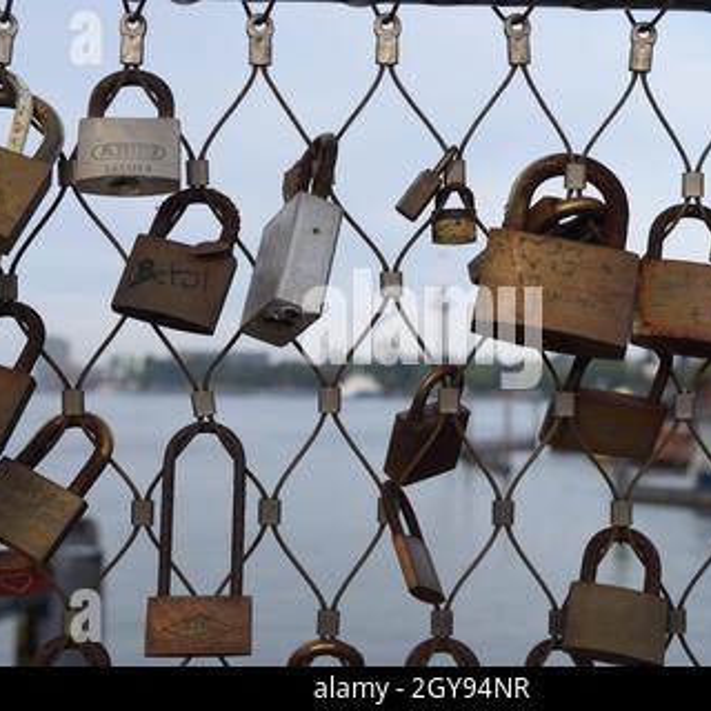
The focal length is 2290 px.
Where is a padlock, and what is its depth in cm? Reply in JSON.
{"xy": [201, 609], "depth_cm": 86.5}
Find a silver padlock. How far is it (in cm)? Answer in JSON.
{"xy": [296, 252], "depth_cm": 84.7}
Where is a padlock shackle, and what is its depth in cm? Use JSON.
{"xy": [169, 503], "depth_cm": 86.9}
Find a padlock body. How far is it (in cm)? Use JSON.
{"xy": [556, 294], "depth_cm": 86.1}
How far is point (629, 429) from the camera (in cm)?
90.3
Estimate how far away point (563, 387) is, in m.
0.91
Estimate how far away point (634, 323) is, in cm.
88.6
